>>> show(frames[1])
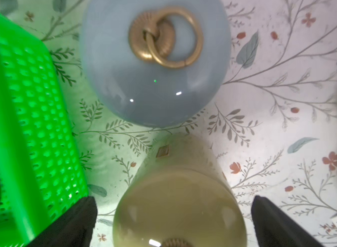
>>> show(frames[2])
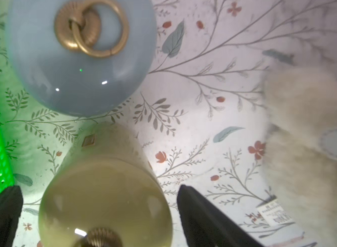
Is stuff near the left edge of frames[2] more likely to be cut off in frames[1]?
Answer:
no
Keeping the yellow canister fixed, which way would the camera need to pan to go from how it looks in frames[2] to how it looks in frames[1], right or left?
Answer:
left
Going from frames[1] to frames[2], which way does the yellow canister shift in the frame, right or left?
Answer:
left
